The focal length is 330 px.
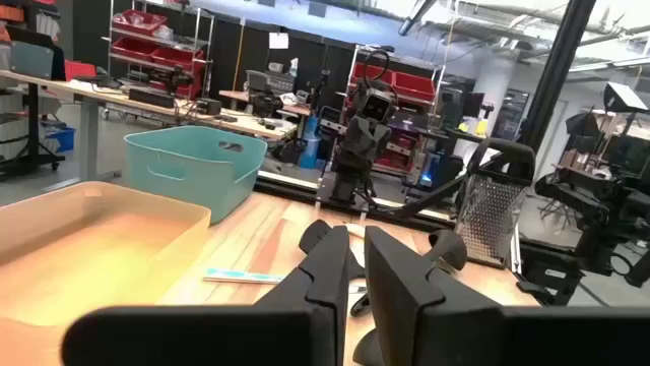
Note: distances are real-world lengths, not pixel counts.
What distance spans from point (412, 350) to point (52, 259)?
47.0 centimetres

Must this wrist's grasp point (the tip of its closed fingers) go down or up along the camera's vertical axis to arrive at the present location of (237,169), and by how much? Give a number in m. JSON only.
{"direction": "up", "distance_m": 0.057}

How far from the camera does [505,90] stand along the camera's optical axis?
4708mm

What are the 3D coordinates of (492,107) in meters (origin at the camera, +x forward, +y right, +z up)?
(3.765, 1.893, 0.906)

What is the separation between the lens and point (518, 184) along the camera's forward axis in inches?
24.47

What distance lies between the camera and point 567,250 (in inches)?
31.43

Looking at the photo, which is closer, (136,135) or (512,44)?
(136,135)

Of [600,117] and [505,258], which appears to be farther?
[600,117]

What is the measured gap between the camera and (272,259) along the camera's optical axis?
0.496 m

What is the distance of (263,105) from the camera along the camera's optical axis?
2.612 meters

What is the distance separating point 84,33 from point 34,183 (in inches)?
128.20

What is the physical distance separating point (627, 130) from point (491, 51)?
2.078 meters

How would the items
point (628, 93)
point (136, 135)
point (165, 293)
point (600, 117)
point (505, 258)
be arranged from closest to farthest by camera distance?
1. point (165, 293)
2. point (136, 135)
3. point (505, 258)
4. point (628, 93)
5. point (600, 117)

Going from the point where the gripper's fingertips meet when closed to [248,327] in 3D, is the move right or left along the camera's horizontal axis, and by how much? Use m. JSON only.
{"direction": "left", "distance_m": 0.019}

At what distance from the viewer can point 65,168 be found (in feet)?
9.133

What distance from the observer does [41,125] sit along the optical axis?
2.533m

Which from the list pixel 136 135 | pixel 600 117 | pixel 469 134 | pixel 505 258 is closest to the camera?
pixel 136 135

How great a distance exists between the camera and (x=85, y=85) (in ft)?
6.872

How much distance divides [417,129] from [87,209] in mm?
3791

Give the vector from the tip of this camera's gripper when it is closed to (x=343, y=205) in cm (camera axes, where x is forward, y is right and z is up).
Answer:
(64.7, 2.7, -2.6)

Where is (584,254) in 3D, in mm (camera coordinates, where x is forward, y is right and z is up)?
(763, 602, -161)

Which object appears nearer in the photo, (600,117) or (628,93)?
(628,93)

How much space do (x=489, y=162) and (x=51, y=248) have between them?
708 millimetres

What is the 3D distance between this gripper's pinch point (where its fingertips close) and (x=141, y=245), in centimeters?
44.2

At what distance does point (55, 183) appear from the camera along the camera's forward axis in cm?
247.3

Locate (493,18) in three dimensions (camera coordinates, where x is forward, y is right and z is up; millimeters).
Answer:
(4532, 2302, 2325)

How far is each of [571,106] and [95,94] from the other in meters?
5.860
